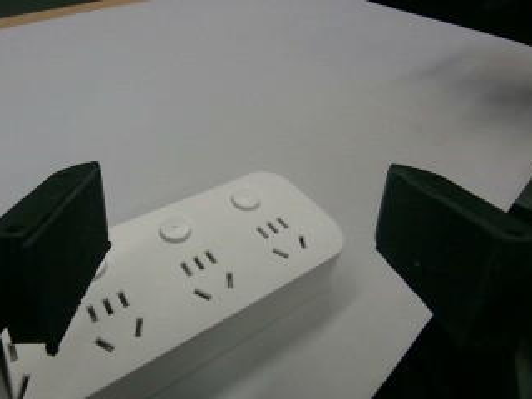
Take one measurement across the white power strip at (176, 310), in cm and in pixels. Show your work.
True span ≈ 7.3 cm
Endpoints: (123, 223), (207, 359)
Span in pixels = √((207 - 123)² + (359 - 223)²) = 160 px
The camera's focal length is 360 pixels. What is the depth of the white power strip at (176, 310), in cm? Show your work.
Depth = focal length · true span / span in pixels = 360 · 7.3 / 160 = 16.4 cm
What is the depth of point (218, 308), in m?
0.146
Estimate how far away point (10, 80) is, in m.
0.342
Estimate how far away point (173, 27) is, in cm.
46.7
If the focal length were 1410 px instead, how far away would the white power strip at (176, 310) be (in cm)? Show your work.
Depth = focal length · true span / span in pixels = 1410 · 7.3 / 160 = 64.3 cm
